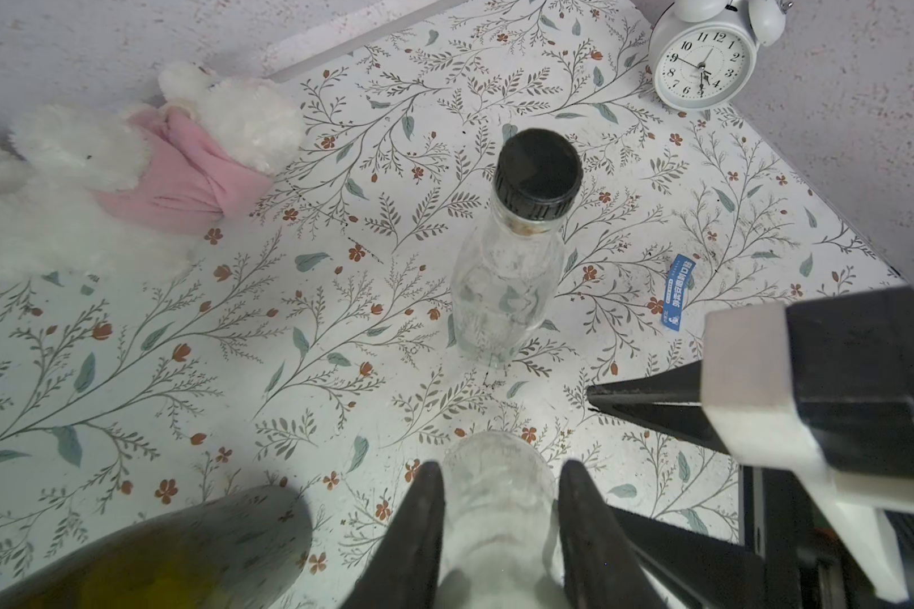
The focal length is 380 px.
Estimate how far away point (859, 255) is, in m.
0.423
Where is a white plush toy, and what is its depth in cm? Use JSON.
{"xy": [123, 185], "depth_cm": 27.0}
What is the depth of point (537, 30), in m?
0.485
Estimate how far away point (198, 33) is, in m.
0.407
